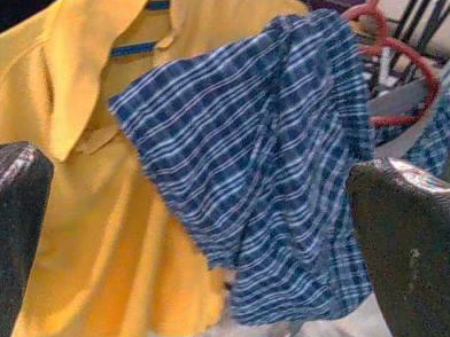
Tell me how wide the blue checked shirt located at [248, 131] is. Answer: 6.9in
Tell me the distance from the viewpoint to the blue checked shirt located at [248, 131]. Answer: 14.1in
